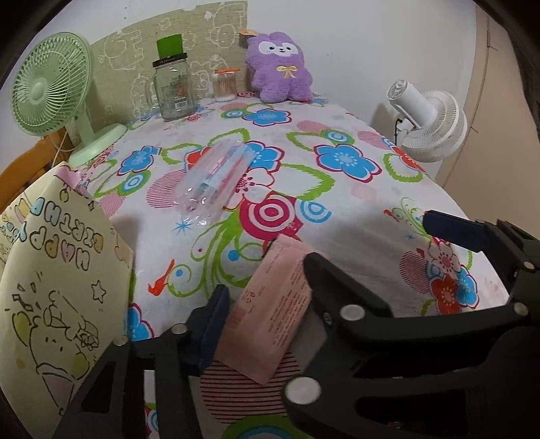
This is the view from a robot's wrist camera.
Prompt: For the log: distance between the flowered tablecloth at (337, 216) and the swab tub at (224, 84)? [cm] No need to be exact. Tell me briefly.
Response: Around 41 cm.

Prompt: Please compute the straight-line distance between the white fan at (429, 124) and the flat pink packet at (273, 304). [cm] No need to be exact. Tell me briefly.
Response: About 69 cm apart.

Prompt: Is the breadth of the flat pink packet smaller than 5 cm? Return a boolean.
Response: True

